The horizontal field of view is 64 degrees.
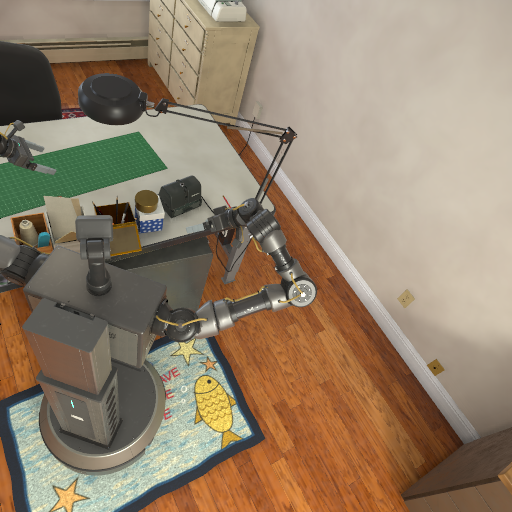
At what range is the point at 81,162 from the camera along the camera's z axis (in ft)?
6.358

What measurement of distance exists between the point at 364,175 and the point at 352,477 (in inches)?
68.70

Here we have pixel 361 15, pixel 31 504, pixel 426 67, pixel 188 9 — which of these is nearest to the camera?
pixel 31 504

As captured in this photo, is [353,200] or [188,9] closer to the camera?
[353,200]

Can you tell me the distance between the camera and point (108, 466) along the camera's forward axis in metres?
1.785

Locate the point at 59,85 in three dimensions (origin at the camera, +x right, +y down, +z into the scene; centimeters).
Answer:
(-166.0, -144.1, 346.5)

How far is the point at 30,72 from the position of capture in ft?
6.334

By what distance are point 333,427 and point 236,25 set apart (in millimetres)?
2753

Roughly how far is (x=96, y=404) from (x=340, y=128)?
2140 millimetres

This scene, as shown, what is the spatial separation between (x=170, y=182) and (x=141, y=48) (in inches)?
98.77

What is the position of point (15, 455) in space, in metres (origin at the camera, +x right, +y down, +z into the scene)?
(-1.104, 0.915, 1.882)

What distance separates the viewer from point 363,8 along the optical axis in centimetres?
225.1

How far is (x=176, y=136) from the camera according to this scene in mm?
2216

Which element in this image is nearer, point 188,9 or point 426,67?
point 426,67

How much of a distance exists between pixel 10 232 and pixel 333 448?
1.927 m

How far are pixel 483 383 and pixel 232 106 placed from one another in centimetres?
276.8

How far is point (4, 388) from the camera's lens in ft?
6.691

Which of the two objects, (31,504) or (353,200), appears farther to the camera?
(353,200)

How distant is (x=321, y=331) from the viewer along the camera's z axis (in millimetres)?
2687

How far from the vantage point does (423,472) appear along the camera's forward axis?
231.0cm

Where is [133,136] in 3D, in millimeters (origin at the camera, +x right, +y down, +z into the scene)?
(-636, -620, 2129)

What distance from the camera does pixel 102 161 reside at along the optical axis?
6.478ft

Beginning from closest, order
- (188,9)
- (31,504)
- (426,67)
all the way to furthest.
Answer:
(31,504), (426,67), (188,9)
